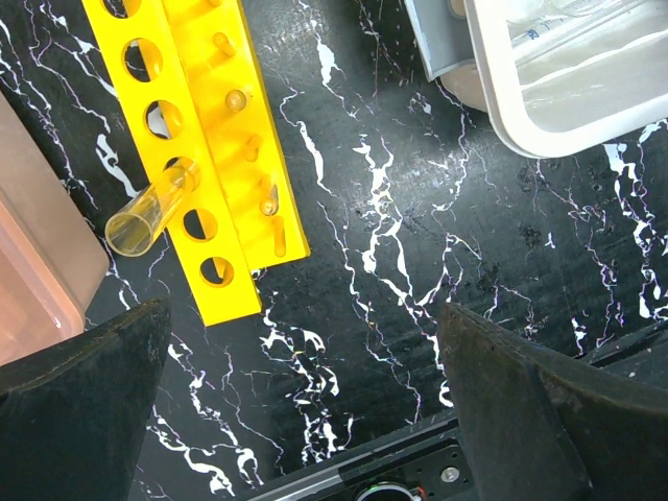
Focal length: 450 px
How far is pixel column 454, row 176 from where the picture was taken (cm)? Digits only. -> 37.3
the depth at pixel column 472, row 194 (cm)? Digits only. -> 38.0
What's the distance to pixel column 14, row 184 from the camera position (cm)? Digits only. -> 26.0
